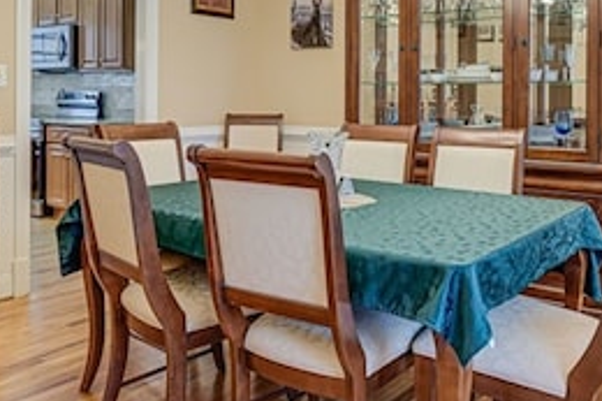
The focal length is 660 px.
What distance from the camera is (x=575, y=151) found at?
9.99 feet

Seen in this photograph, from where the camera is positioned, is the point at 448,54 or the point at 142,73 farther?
the point at 142,73

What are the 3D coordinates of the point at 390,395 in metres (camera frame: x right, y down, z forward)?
(0.35, 0.71, 2.60)

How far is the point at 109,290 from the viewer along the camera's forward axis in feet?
7.70

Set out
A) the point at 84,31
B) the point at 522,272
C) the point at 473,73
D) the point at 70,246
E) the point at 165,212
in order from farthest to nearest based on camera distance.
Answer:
the point at 84,31
the point at 473,73
the point at 70,246
the point at 165,212
the point at 522,272

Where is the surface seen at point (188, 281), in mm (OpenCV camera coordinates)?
(-377, 261, 2395)

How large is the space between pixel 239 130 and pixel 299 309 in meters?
2.59

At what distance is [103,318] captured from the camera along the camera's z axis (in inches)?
103

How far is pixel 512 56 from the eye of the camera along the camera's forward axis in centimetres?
320

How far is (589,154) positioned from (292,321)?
1.82 m

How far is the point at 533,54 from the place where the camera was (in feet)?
10.4

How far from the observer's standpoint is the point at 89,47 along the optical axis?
5.73m

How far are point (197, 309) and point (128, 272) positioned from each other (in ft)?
0.80

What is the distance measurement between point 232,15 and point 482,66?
82.2 inches

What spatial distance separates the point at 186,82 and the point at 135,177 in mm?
2684

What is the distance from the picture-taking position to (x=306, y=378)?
5.99ft

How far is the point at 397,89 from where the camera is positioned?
366cm

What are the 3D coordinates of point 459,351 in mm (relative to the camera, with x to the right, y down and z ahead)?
(358, 325, 1507)

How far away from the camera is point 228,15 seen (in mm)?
4689

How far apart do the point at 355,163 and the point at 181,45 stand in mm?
1877

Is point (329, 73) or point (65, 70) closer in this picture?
point (329, 73)

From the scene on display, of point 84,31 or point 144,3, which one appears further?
point 84,31

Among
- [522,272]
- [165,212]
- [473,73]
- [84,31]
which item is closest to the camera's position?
[522,272]
